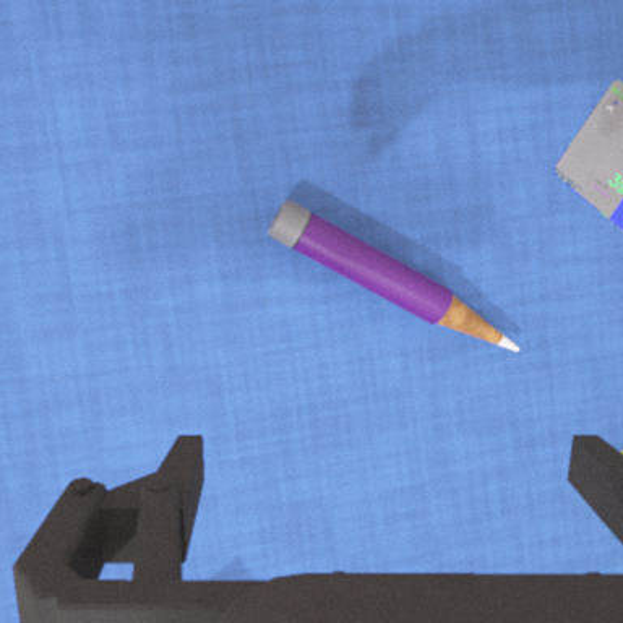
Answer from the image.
distance, fingertips to the marker @ [378, 271] (inches): 4.9
sideways move to the point at [315, 386] (inches; positive means right): -0.4
jaw tips to the point at [234, 563] forward along the tool axis (inches): 4.0
fingertip distance (the point at [382, 101]) (inches): 7.1
end effector lateral offset to the point at [234, 563] (inches; use signs: + is right): -1.8
end effector to the point at [315, 386] axial (inches): 4.9
